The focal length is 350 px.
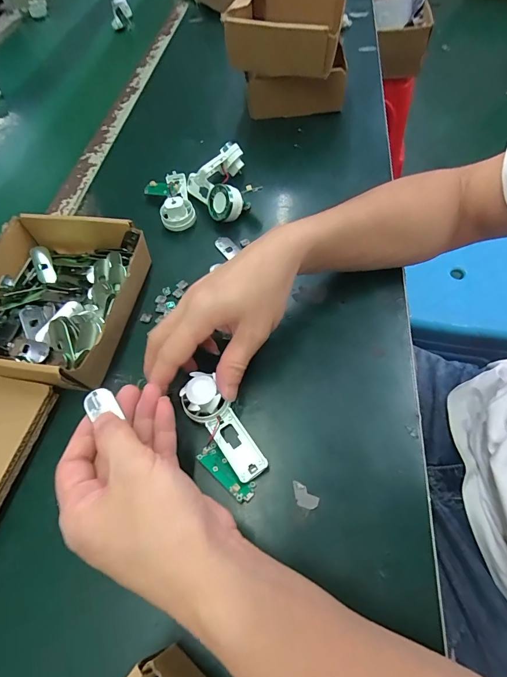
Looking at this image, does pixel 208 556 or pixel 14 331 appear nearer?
pixel 208 556

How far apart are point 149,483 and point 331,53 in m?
0.531

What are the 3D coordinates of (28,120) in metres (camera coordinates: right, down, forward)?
(-0.434, -0.421, 0.688)

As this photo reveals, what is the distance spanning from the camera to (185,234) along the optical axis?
16.46 inches

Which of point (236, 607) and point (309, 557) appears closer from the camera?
point (236, 607)

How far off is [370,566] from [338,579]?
2.4 centimetres

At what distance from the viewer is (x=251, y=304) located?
256 mm

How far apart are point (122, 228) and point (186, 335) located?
17.7cm

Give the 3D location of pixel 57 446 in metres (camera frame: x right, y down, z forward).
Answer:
(-0.166, 0.091, 0.302)

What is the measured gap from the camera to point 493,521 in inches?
13.89

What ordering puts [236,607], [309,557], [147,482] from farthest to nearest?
[309,557]
[147,482]
[236,607]

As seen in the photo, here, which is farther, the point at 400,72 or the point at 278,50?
the point at 400,72

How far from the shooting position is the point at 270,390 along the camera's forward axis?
316 mm

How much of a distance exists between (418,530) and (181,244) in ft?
1.163

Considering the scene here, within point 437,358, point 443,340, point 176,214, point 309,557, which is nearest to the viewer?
point 309,557

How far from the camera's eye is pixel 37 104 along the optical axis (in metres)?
0.691

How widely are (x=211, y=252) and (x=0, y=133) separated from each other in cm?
57.4

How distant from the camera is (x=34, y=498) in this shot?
0.925 feet

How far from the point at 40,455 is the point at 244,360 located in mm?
187

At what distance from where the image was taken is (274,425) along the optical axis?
305mm

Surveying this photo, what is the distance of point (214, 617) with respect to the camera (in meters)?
0.157

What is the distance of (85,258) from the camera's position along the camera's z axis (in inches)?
15.25

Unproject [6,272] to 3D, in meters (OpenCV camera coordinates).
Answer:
(-0.251, -0.067, 0.362)
